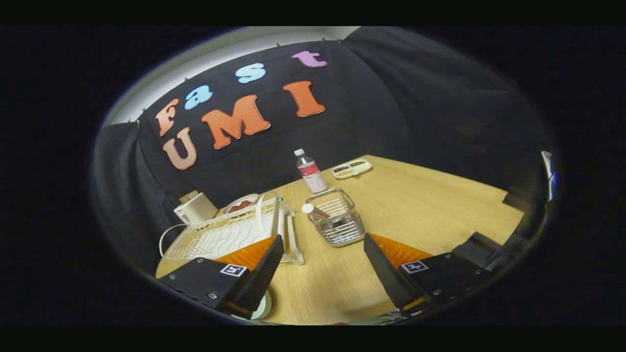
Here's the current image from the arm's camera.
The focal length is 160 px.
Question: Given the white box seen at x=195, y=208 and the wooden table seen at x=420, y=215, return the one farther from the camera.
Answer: The white box.

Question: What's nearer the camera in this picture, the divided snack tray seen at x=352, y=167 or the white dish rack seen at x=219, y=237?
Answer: The white dish rack.

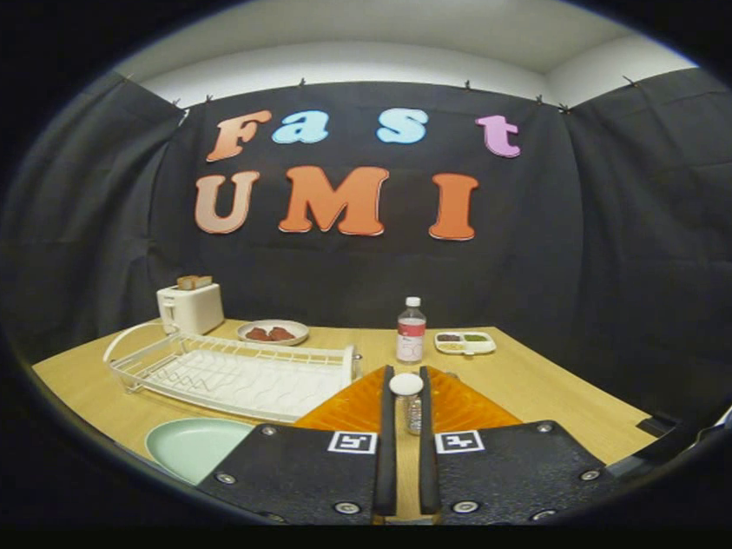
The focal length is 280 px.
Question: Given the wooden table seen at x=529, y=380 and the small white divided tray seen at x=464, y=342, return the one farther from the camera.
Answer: The small white divided tray.

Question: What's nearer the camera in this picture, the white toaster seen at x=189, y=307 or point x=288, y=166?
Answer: The white toaster seen at x=189, y=307.

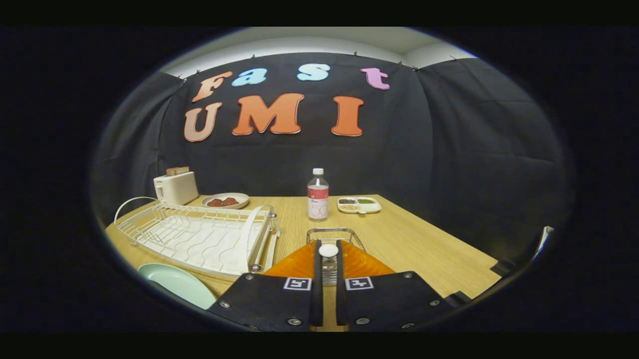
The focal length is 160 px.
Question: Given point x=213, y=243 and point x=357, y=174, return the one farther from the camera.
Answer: Point x=357, y=174.

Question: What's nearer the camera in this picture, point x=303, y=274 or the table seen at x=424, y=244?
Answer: Point x=303, y=274.

